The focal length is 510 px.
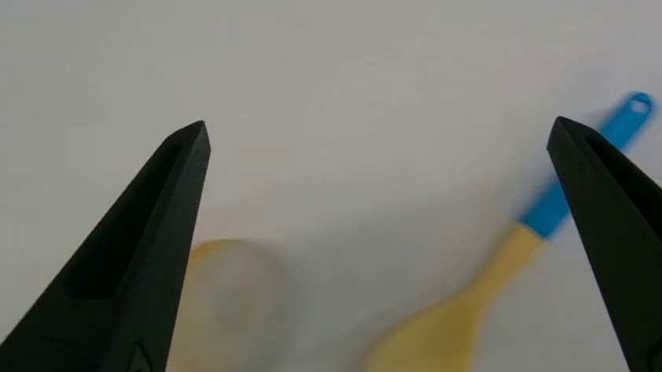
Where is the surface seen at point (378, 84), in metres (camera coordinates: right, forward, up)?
(0.022, 0.233, 0.048)

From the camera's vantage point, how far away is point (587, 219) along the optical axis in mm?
104

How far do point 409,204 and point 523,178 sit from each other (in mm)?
55

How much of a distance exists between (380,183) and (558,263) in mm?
90

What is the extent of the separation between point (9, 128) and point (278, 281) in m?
0.144

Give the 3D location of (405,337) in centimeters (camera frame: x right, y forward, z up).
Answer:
(3.4, 23.2, -6.9)

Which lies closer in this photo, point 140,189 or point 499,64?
point 140,189

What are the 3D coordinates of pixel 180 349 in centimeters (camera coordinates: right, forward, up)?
(-5.5, 19.1, -6.0)

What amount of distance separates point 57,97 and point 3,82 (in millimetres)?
27

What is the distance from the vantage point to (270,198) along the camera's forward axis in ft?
0.770

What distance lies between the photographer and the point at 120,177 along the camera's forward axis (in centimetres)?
23.7

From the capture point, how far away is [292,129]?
235 mm

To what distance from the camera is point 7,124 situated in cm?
23.8

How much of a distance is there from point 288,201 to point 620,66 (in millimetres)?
168

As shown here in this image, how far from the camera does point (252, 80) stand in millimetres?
235

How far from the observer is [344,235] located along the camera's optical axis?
0.234 metres

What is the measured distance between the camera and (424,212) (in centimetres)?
23.3

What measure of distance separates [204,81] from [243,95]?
0.019 metres

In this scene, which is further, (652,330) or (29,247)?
(29,247)

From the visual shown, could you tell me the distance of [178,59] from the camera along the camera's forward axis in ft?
0.775

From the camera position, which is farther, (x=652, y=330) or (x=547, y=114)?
(x=547, y=114)
